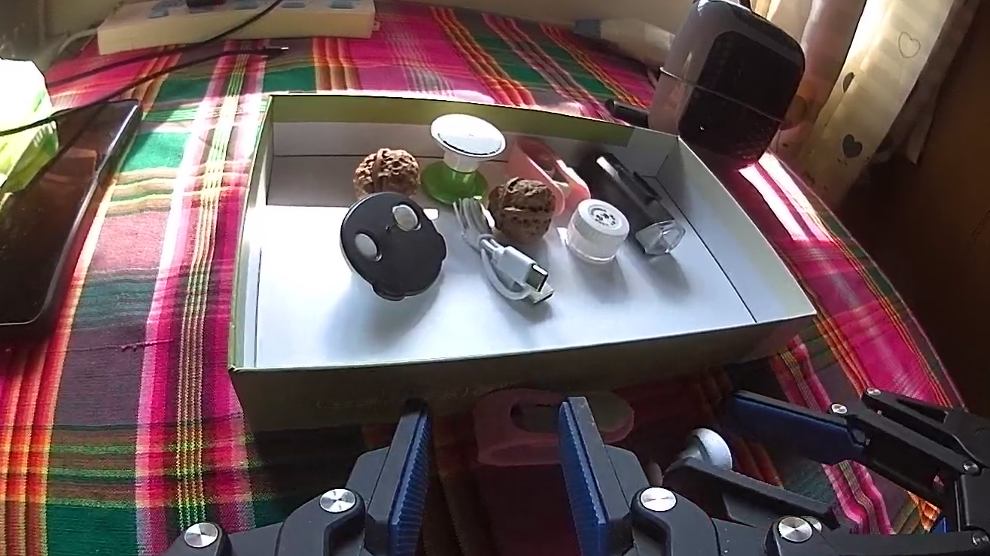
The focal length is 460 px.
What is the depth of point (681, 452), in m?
0.160
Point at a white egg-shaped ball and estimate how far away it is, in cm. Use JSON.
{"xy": [711, 448], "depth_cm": 13.8}
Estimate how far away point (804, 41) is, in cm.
39.1
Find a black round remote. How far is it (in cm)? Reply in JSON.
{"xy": [392, 249], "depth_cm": 16.3}
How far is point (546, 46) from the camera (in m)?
0.448
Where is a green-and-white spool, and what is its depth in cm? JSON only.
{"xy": [466, 151], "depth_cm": 19.2}
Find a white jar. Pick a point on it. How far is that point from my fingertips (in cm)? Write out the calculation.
Where the fingertips would meet: pixel (493, 414), depth ≈ 13.1 cm
White jar: pixel (598, 230), depth ≈ 20.3 cm
Ahead = object depth - fingertip depth = 20.3 - 13.1 = 7.2 cm
Right of the fingertips ≈ 4.6 cm
Down from the fingertips ≈ -6.3 cm
Distance = sqrt(ahead^2 + right^2 + down^2) = sqrt(7.2^2 + 4.6^2 + (-6.3)^2) = 10.6 cm
